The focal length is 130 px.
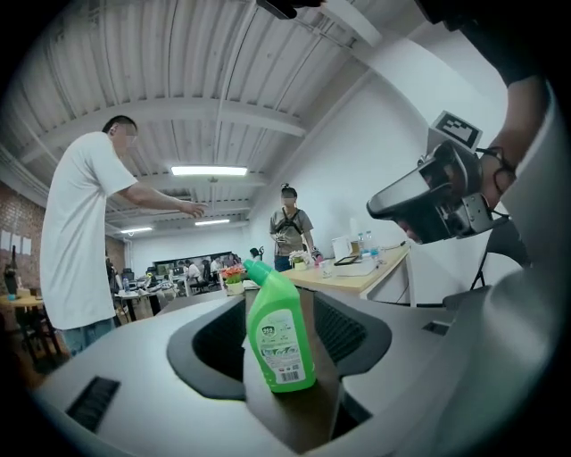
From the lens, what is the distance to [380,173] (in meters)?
1.236

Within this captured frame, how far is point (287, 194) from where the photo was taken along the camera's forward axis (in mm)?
1601

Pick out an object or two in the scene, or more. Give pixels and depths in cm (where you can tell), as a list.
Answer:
- white shirt (84, 240)
- bottle (278, 336): 15.7 cm

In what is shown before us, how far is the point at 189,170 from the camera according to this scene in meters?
1.767

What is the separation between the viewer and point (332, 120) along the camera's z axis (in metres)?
1.637

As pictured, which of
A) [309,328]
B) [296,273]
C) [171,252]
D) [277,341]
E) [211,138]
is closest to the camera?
[277,341]

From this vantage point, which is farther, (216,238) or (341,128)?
(216,238)

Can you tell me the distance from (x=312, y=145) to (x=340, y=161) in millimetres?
706

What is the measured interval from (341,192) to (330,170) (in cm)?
38.2

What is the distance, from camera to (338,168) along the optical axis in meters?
1.718

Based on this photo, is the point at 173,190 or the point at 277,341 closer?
the point at 277,341

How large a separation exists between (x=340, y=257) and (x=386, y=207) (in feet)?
3.802

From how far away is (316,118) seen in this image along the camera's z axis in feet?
5.676

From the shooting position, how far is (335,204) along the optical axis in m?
1.854

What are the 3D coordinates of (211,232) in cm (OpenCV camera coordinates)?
(-281.5, 23.8, 482.2)

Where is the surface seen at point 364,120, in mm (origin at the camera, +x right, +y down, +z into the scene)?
(977, -1283, 1238)

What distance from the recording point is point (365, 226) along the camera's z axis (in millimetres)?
1483

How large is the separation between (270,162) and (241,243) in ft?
11.065
